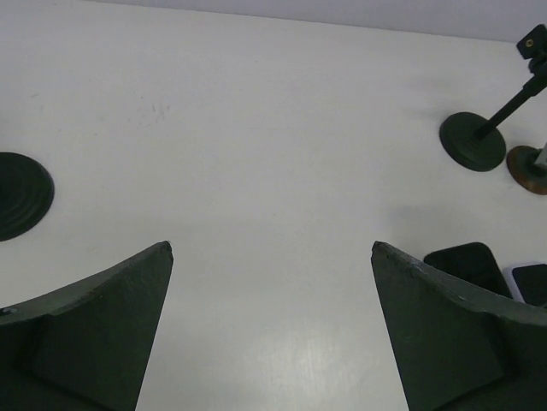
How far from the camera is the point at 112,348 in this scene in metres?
0.095

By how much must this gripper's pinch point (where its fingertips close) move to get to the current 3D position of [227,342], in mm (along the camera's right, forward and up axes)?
(-50, 216, -127)

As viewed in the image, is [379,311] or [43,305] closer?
[43,305]

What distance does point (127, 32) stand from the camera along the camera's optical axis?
54.2 cm

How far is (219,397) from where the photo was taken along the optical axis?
1.120 feet

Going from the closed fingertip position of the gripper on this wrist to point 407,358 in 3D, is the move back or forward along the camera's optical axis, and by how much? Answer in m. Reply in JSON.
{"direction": "back", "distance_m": 0.038}

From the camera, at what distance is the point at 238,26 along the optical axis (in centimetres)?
58.8

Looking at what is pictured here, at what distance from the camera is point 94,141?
1.462ft

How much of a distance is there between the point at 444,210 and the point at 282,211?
242 millimetres

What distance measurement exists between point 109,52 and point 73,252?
32.4 cm

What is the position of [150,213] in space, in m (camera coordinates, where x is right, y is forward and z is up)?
(-0.154, 0.415, -0.003)

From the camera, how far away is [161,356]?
349 millimetres

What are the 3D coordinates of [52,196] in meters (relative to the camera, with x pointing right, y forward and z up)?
(-0.269, 0.401, 0.018)

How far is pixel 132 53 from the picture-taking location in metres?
0.523

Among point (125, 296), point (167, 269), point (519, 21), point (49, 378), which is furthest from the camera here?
point (519, 21)

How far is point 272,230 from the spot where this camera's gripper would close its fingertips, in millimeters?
282

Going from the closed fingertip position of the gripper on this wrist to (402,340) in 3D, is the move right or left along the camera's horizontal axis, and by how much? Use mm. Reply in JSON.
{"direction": "right", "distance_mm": 46}

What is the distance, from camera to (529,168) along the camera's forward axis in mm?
540

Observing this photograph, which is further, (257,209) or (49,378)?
(257,209)

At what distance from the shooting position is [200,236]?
413mm

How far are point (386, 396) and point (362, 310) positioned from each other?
0.094m

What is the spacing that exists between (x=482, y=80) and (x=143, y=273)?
73.8 centimetres

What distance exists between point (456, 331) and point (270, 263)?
13.27 inches

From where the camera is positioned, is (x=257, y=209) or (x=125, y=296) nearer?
(x=125, y=296)

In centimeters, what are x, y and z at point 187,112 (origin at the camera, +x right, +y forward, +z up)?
(-12.8, 49.0, 14.4)

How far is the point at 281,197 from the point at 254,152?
7.9 cm

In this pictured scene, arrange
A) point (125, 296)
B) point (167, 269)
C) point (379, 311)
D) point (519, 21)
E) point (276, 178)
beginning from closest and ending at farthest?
point (125, 296), point (167, 269), point (379, 311), point (276, 178), point (519, 21)
